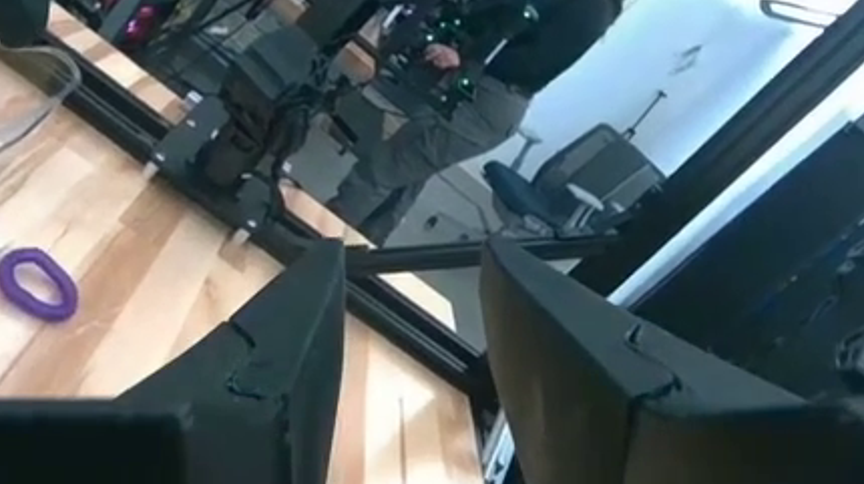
If the purple keychain were pushed sideways toward the image's nearest edge, would it go right or left?
Left

Which vertical line of a 3x3 composition grid lies farther from the purple keychain: left or right?
Right

